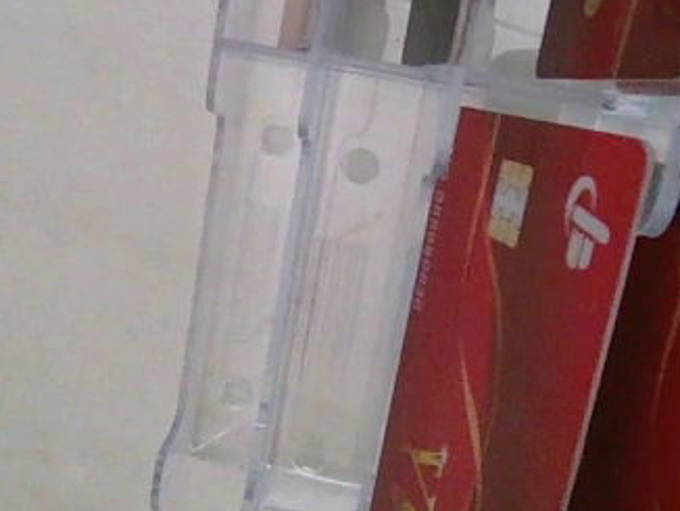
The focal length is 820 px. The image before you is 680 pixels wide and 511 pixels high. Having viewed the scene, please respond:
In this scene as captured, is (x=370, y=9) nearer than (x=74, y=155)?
Yes

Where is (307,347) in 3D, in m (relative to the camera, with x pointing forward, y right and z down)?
(0.194, -0.007, 0.022)

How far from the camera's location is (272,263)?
193 millimetres

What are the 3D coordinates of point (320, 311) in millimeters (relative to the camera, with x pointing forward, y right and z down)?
(192, -4, 13)

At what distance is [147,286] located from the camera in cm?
20.0

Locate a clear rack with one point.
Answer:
(303, 288)

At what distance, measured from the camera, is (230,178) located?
191 millimetres

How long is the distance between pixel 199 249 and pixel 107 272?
2.5 centimetres

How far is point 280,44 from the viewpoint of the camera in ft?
0.603

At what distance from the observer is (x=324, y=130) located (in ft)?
0.606

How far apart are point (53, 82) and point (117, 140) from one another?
2.1 cm

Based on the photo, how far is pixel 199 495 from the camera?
0.207 meters

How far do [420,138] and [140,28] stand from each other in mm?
69

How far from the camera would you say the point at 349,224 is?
0.613ft

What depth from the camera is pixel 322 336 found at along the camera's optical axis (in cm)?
19.3

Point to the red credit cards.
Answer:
(512, 370)

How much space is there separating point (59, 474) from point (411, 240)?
113mm

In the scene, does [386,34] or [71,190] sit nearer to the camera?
[386,34]
